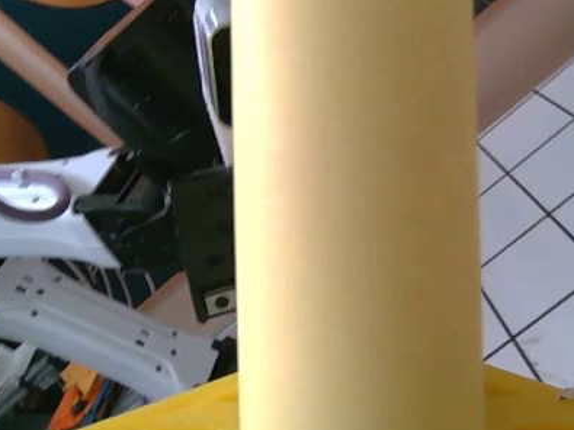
Please tell me the depth of the spot at (502, 392) as seen from the camera. Answer in centimetres. Number only. Answer: 7.6
In terms of distance from the camera, does the spot at (44, 326) exceed the spot at (195, 236)? (Y/N) Answer: Y.
Check whether the distance from the camera to the spot at (570, 51) is below 30cm. (Y/N) Answer: N.
does the camera sit more than 50cm from the spot at (138, 254)
(Y/N) Answer: N.
Work out how far the spot at (502, 392) is from the spot at (138, 254). Answer in centimetres. Number only. Answer: 29.0
Please report the distance between the lens and the spot at (223, 156). Answer in centimetres. Number only. Answer: 28.6
Given 20cm, is the spot at (121, 176) nearer the camera than that? (Y/N) Answer: N.
